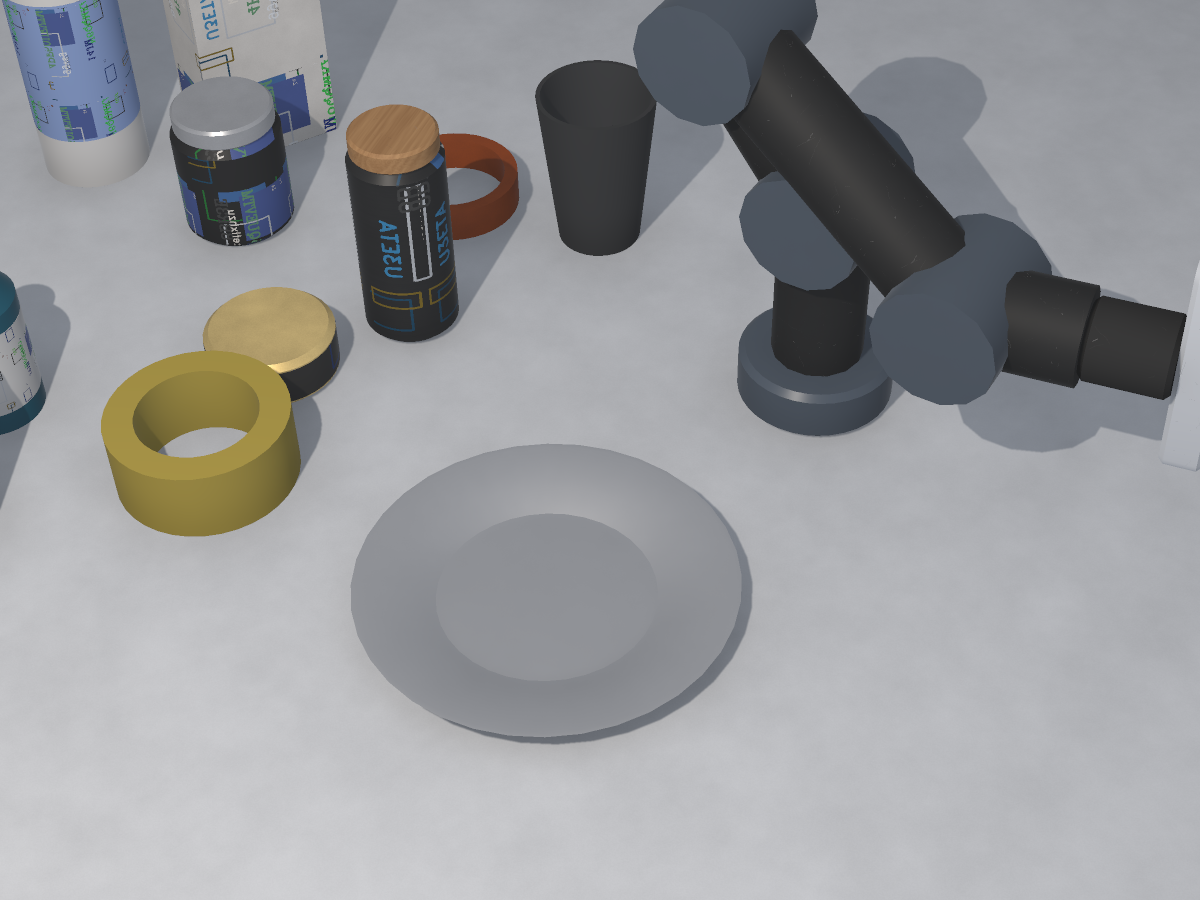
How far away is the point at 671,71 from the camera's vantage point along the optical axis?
1103mm

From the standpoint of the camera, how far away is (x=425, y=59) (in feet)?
5.041

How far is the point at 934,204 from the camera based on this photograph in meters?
1.085

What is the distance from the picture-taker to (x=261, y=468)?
45.72 inches

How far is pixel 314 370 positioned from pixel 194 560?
15.5cm

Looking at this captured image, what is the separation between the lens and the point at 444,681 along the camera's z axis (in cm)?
107.7

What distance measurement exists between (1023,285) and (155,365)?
0.527 metres

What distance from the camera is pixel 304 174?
1.432 meters

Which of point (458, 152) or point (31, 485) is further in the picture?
point (458, 152)

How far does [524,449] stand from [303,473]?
0.453ft

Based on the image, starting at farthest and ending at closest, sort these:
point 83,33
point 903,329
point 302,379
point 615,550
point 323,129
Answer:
point 323,129, point 83,33, point 302,379, point 615,550, point 903,329

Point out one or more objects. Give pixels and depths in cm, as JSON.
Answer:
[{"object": "jar", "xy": [402, 222], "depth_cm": 122.0}]

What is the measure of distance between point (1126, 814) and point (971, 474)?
0.835ft

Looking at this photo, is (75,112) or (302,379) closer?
(302,379)

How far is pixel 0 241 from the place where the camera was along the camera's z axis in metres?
1.382

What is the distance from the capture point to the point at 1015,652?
109.9 centimetres

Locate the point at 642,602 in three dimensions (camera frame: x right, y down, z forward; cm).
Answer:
(2.4, 8.7, 112.5)

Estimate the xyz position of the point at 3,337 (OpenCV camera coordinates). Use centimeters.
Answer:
(-36.4, -6.9, 119.8)
